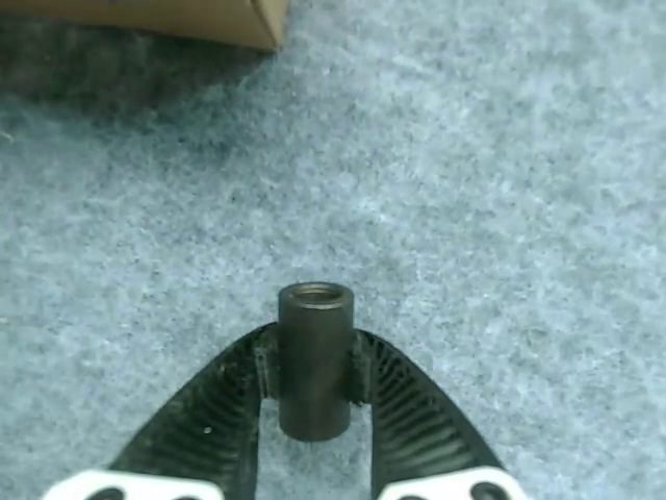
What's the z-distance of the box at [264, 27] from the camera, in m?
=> About 0.114m.
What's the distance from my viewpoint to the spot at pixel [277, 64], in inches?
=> About 5.2in.
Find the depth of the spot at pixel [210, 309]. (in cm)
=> It's 13.8cm away.
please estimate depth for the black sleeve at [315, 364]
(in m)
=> Approximately 0.107m.
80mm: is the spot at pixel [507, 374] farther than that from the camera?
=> Yes.
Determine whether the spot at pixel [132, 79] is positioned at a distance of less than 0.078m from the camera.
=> No.
